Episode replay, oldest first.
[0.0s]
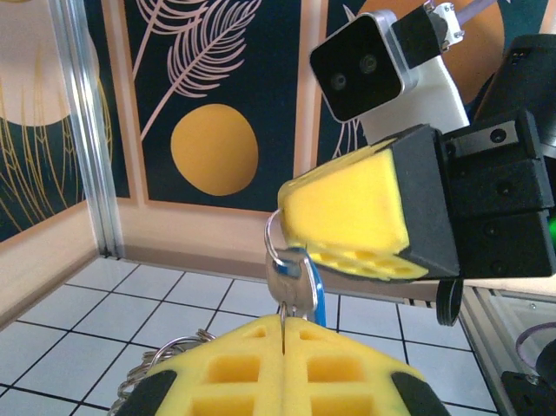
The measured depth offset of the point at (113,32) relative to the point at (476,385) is 15.5 centimetres.
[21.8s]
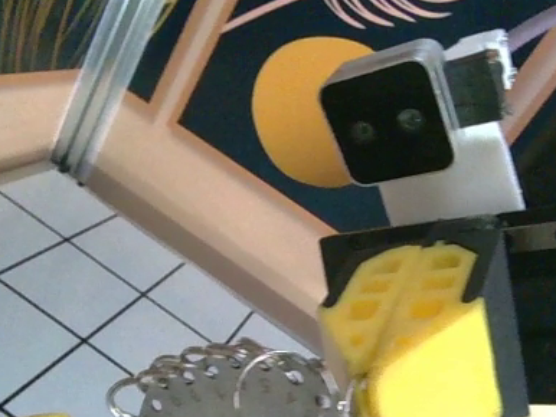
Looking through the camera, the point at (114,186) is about 79.0 centimetres away.
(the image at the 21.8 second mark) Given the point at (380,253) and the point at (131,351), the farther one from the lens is the point at (131,351).
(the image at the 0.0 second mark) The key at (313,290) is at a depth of 10.4 centimetres.
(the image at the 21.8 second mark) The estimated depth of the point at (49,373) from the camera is 46.8 centimetres.
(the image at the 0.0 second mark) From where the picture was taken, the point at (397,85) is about 16.0 centimetres away.
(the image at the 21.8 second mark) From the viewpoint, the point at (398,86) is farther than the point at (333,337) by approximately 3.3 centimetres.
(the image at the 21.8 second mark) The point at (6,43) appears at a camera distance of 57.5 centimetres.
